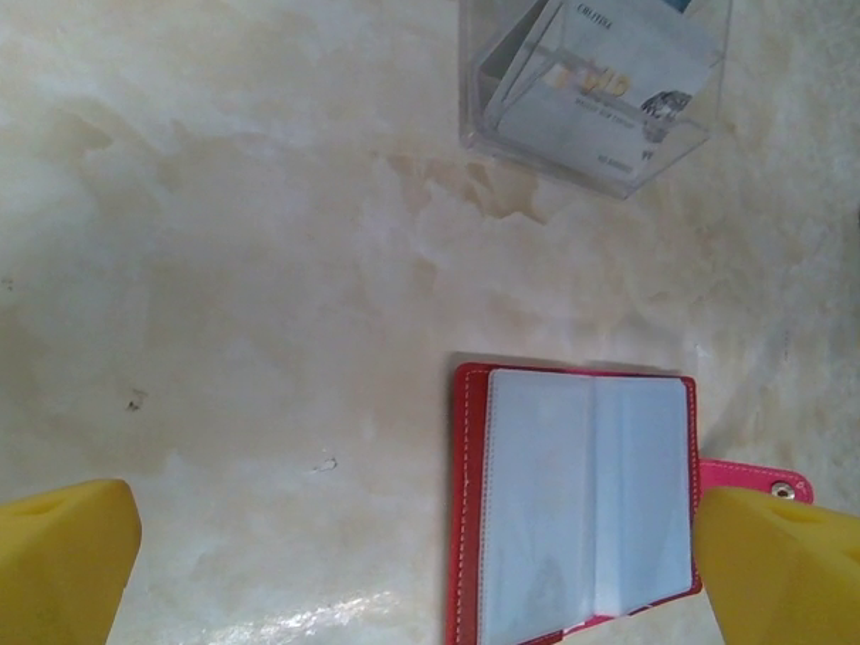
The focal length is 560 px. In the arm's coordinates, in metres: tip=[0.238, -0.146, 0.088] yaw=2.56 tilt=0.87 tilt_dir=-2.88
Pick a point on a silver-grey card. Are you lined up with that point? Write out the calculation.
Silver-grey card: pixel (605, 91)
Where the gripper would land if it went straight down: (245, 467)
Offset right in the picture ≈ 0.120 m
Offset up in the picture ≈ 0.136 m
Picture right, in the arm's axes = (cos(yaw), sin(yaw)) = (cos(2.56), sin(2.56)) = (-0.836, 0.549)
Picture up, in the arm's axes = (-sin(yaw), cos(yaw)) = (-0.549, -0.836)
Move = offset right * picture right + offset up * picture up = 0.120 * (-0.836, 0.549) + 0.136 * (-0.549, -0.836) = (-0.175, -0.048) m
Goal = tip + move = (0.238, -0.146) + (-0.175, -0.048) = (0.063, -0.194) m
Distance to move = sqrt((-0.175)^2 + (-0.048)^2) = 0.181 m
Lined up (within 0.02 m)? 0.181 >= 0.02, so no
